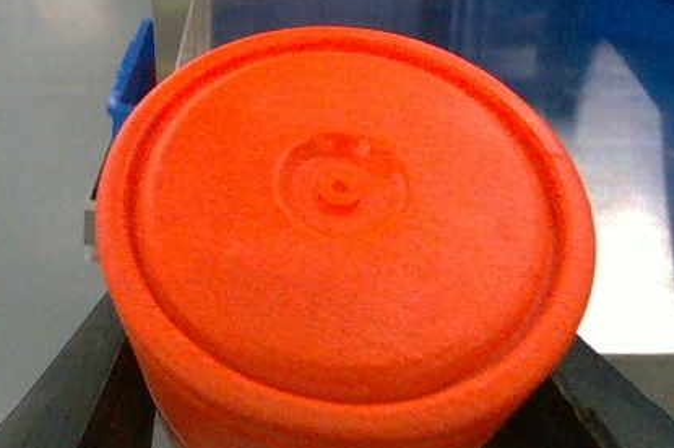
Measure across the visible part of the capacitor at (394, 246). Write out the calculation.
Actual size ≈ 4.7 cm
Opposite edges: (133, 351), (576, 174)
Apparent size = √((576 - 133)² + (351 - 174)²) = 477 px
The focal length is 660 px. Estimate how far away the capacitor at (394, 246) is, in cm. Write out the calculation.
Distance from the camera = focal length · actual size / apparent size = 660 · 4.7 / 477 = 6.5 cm
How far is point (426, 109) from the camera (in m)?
0.069
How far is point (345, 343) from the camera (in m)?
0.061
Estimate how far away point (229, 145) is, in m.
0.068
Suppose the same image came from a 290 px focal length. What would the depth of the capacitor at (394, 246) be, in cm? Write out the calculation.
Distance from the camera = focal length · actual size / apparent size = 290 · 4.7 / 477 = 2.9 cm
